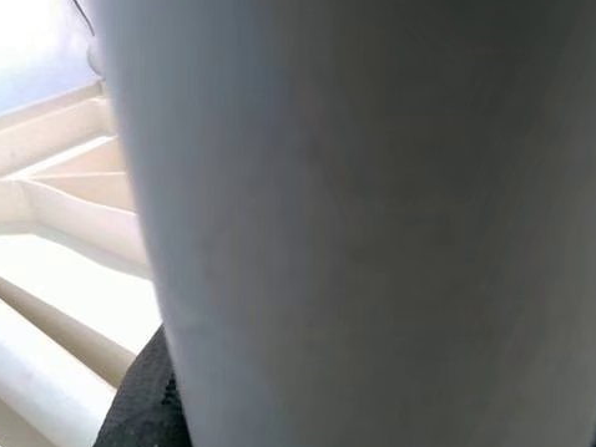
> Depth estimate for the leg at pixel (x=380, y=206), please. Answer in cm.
4 centimeters.
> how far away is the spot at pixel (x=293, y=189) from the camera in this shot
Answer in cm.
4 centimeters.
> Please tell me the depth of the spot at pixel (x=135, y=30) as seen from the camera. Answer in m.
0.04 meters.
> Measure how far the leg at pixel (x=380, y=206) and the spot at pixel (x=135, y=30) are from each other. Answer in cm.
3 centimeters.
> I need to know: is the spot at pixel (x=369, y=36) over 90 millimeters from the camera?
No.
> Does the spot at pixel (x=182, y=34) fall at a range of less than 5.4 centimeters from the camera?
Yes.
